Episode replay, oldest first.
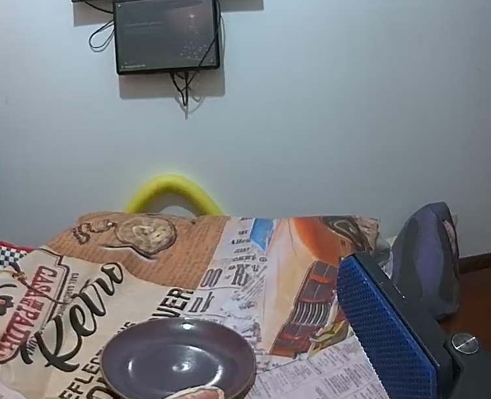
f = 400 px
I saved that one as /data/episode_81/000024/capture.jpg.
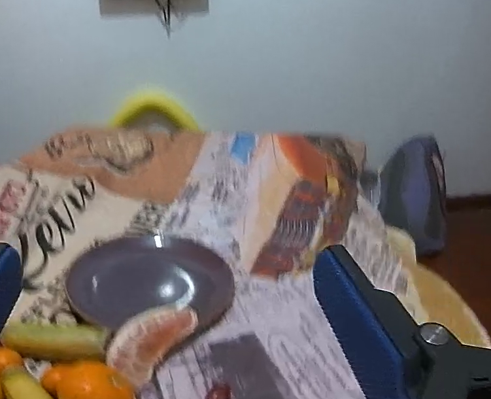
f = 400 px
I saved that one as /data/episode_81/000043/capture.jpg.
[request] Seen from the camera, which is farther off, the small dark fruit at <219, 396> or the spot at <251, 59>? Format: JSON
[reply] {"value": "spot at <251, 59>"}
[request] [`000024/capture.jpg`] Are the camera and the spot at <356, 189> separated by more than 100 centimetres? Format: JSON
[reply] {"value": true}
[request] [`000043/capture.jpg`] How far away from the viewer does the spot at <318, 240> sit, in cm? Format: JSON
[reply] {"value_cm": 57}
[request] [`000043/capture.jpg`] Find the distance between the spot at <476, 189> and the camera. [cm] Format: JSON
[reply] {"value_cm": 178}
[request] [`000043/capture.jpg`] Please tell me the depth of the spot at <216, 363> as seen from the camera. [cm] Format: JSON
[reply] {"value_cm": 37}
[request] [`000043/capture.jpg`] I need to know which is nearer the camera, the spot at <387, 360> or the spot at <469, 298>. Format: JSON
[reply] {"value": "spot at <387, 360>"}
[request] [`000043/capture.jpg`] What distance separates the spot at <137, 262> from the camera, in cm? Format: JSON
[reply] {"value_cm": 50}
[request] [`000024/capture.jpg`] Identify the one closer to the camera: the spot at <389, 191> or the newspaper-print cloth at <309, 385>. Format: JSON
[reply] {"value": "newspaper-print cloth at <309, 385>"}
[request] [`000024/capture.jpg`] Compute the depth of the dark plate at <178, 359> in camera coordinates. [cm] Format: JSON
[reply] {"value_cm": 51}
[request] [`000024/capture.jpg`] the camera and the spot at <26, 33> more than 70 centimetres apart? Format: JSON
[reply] {"value": true}
